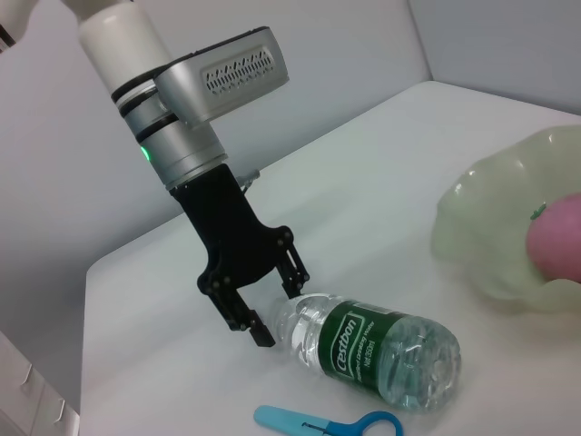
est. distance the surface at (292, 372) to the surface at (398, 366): 13.5 cm.
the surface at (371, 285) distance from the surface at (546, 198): 16.9 cm.
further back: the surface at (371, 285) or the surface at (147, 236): The surface at (147, 236).
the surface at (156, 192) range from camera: 83.0 cm.
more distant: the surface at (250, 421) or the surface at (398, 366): The surface at (250, 421).
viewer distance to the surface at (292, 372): 45.2 cm.
